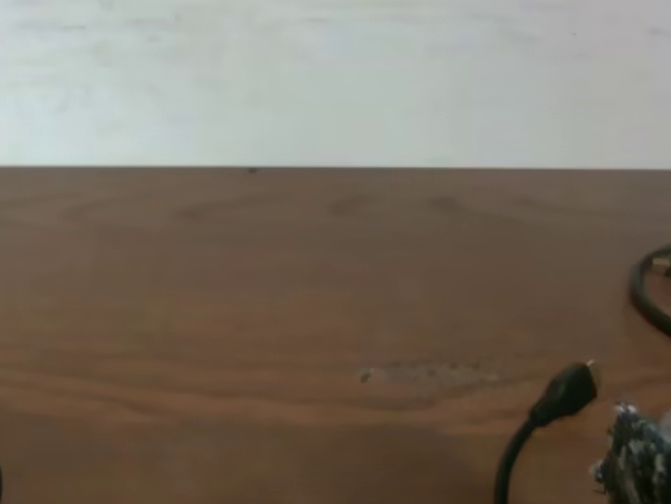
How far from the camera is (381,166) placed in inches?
24.23

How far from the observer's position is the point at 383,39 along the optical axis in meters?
0.557

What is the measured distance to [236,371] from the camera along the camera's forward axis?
35.7cm

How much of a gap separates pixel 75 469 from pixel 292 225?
0.275 metres

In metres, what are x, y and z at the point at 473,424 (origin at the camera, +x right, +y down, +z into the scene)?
(0.073, 0.092, 0.326)

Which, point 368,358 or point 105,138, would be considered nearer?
point 368,358

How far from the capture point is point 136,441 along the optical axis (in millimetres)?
308

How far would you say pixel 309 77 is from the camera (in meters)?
0.573

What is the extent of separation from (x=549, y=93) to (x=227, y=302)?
367mm

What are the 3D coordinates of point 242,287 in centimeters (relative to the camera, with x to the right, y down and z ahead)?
(-6.8, 2.6, 43.5)

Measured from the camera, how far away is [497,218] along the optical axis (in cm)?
53.0

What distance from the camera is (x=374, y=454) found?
1.004 ft

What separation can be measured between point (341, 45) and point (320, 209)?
0.502 feet

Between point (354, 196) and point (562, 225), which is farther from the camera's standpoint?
point (354, 196)

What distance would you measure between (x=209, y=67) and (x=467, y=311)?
1.105 feet

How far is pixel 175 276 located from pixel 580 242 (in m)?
0.320

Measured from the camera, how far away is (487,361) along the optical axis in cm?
36.9

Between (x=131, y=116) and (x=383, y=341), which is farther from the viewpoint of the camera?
(x=131, y=116)

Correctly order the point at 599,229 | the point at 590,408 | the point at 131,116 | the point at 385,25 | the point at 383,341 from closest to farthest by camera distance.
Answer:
the point at 590,408 < the point at 383,341 < the point at 599,229 < the point at 385,25 < the point at 131,116

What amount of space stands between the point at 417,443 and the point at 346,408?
4.3 cm

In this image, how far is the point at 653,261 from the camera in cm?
46.9

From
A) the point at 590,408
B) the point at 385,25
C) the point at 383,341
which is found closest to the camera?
the point at 590,408

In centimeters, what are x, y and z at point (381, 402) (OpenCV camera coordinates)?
(2.5, 8.4, 33.9)
